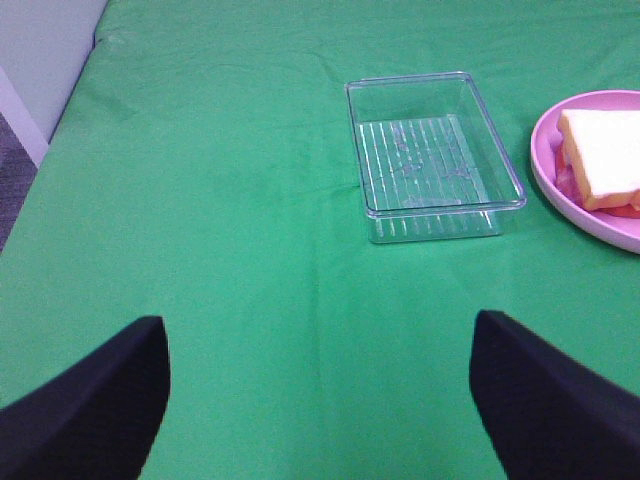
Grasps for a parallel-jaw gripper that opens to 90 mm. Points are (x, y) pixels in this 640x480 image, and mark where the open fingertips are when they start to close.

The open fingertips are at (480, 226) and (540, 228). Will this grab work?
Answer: No

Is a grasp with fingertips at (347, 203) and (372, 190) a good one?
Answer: Yes

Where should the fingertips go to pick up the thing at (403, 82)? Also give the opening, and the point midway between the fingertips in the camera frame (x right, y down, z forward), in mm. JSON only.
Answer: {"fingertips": [[463, 160], [510, 154]], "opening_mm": 47, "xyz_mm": [166, -60, 485]}

